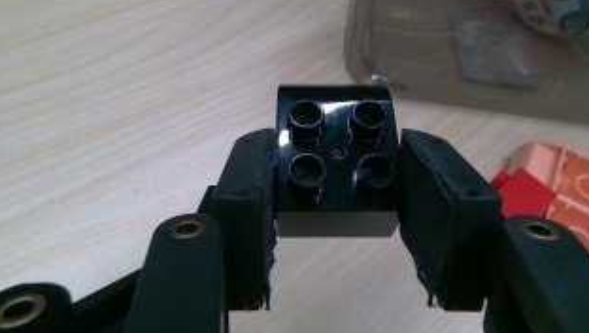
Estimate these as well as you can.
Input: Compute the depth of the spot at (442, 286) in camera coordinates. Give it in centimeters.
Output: 7.7
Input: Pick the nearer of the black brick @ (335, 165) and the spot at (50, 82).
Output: black brick @ (335, 165)
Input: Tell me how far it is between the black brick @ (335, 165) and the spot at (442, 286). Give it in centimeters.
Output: 3.8
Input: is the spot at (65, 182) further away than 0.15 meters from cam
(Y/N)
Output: Y
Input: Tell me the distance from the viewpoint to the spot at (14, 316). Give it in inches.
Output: 2.3
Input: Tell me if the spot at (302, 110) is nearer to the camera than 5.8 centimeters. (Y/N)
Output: N
